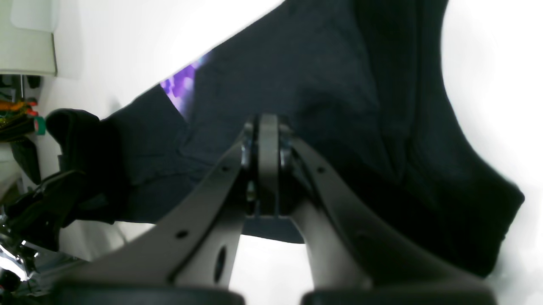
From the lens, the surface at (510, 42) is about 11.2 cm away.
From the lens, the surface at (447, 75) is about 12.7 cm away.
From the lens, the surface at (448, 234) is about 13.4 cm away.
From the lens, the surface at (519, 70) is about 11.2 cm away.
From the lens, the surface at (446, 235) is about 13.4 cm away.
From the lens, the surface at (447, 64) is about 12.6 cm away.
